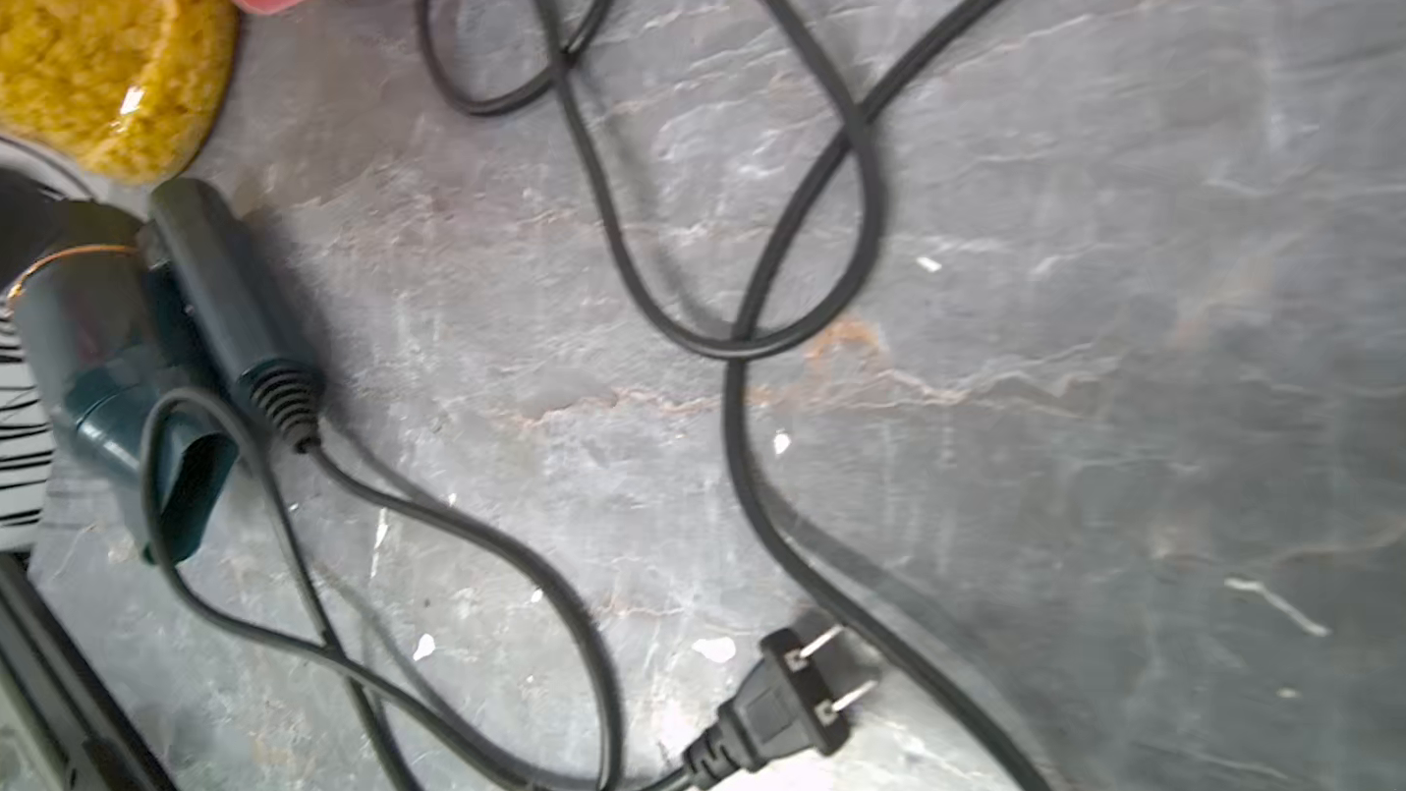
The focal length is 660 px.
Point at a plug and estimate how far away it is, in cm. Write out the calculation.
Location: (780, 717)
Edges: (739, 687), (832, 752)
Span in the image = √((832 - 739)² + (752 - 687)²) = 113 px
Actual span ≈ 2.5 cm
Distance = focal length · actual span / span in the image = 660 · 2.5 / 113 = 14.6 cm
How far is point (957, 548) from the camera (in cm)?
14.8
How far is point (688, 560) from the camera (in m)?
0.183
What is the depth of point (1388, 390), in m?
0.114
